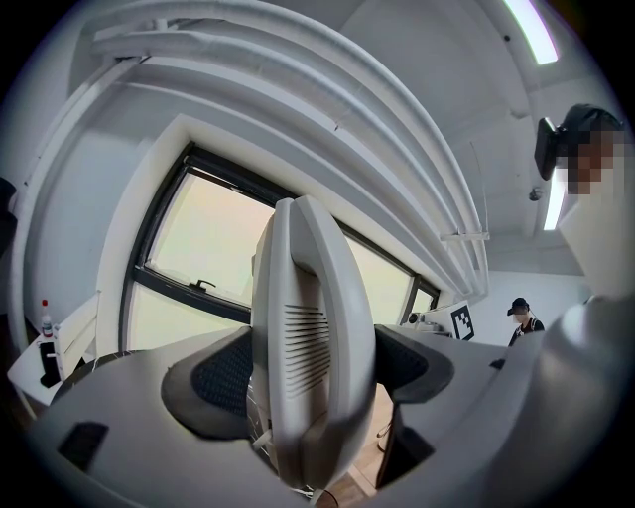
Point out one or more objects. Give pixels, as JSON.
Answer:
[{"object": "handset", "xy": [309, 317]}]

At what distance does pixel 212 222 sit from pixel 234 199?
0.210m

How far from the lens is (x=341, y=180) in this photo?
875mm

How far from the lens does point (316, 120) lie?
2.089ft

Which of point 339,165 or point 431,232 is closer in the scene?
point 339,165

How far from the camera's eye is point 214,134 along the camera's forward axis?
595mm

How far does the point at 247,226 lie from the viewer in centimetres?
95.3

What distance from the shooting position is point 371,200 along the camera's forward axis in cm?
98.8

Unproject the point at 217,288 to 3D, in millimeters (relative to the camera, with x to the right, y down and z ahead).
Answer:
(-647, 228, 877)

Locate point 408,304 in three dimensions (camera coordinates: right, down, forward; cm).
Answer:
(117.8, 64.0, 167.6)

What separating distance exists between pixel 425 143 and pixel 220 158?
118.3 centimetres

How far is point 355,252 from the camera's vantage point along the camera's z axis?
135.1 cm

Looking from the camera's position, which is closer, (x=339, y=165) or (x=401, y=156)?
(x=401, y=156)

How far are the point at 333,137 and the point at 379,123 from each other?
269 mm

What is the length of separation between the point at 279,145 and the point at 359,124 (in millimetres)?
425

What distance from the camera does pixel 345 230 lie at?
1241 millimetres

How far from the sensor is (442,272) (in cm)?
157.1

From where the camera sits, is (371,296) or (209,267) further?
(371,296)
